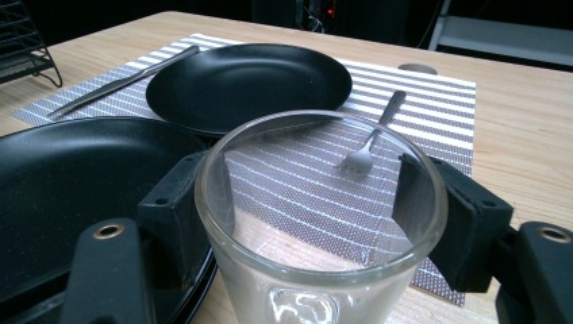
Range to pixel (x=357, y=54) (cm)? No need to be exact.

43 cm

Tell me the distance from the camera to pixel (x=388, y=115). I need it in cm. No need to be exact.

29 cm

the depth at pixel (x=415, y=158) (cm)? No need to be exact.

9 cm

What is the distance between the camera and pixel (x=304, y=61) (cm)? No need to be exact.

37 cm

